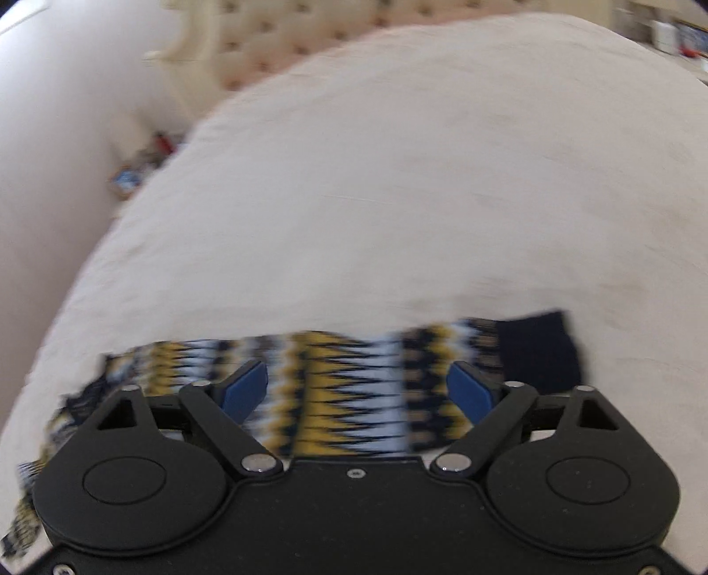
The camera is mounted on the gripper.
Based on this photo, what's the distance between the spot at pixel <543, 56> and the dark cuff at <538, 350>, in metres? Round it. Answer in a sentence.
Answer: Measured point to point, the spot at pixel <543, 56> and the dark cuff at <538, 350> are 0.62 metres apart.
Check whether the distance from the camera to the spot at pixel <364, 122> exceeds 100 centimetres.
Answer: No.
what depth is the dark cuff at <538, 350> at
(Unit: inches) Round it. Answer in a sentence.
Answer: Looking through the camera, the dark cuff at <538, 350> is about 8 inches away.
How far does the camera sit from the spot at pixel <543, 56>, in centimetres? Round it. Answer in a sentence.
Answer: The camera sees the spot at pixel <543, 56> at a depth of 45 centimetres.
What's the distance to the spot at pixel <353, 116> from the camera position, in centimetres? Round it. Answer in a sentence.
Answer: The distance between the lens and the spot at pixel <353, 116> is 55 centimetres.
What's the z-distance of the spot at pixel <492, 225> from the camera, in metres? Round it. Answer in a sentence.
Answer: The estimated depth of the spot at pixel <492, 225> from the camera is 0.28 metres.
